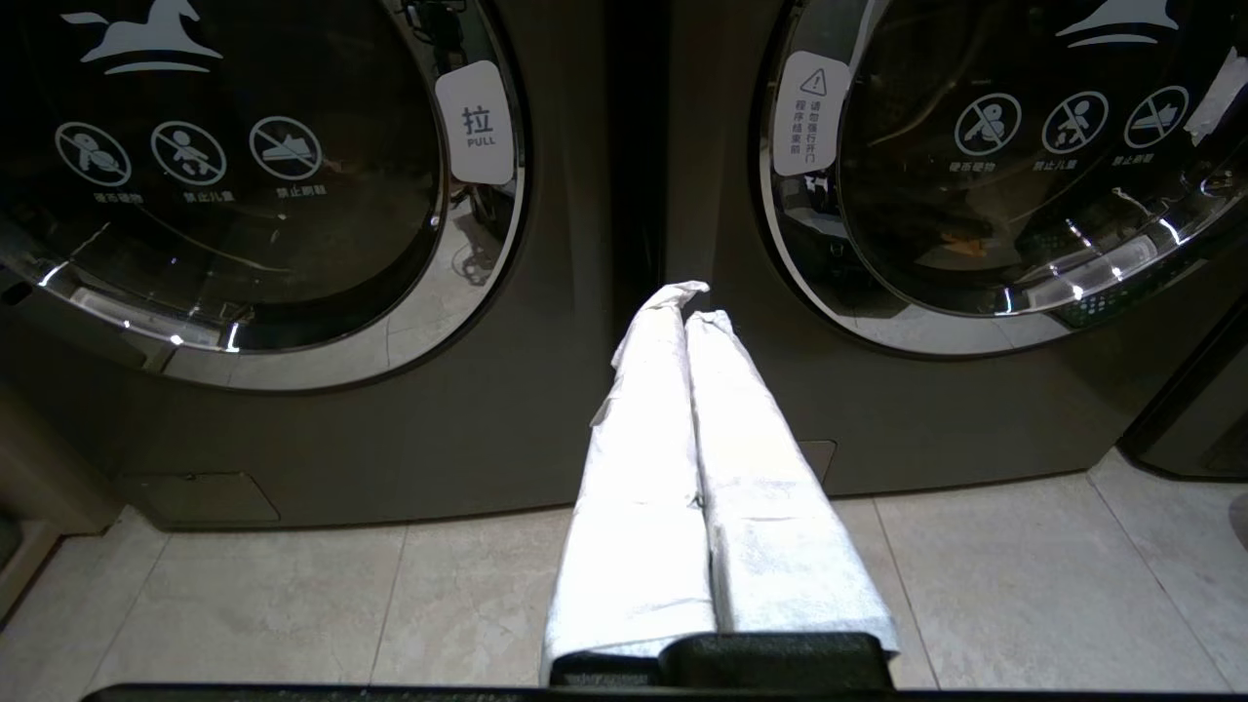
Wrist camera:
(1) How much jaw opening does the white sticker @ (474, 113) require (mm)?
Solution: 52
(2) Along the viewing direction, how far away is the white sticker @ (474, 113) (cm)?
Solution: 52.0
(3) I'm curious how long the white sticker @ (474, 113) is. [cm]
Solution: 9.7
